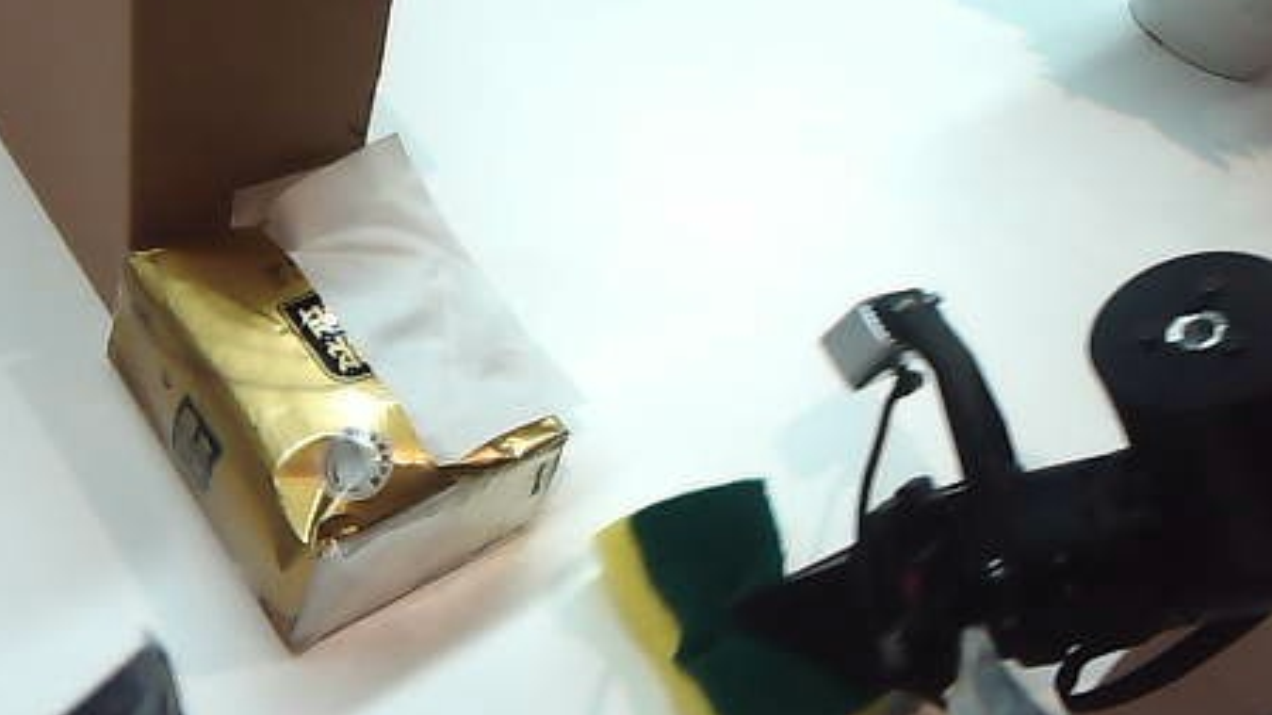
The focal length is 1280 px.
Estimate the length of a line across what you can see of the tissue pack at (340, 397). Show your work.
True size ≈ 13.9 cm
Edge pixels: (238, 232), (446, 569)
Apparent size = √((446 - 238)² + (569 - 232)²) = 396 px
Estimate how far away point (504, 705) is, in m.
0.424
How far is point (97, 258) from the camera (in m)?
0.479
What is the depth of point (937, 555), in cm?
41.4
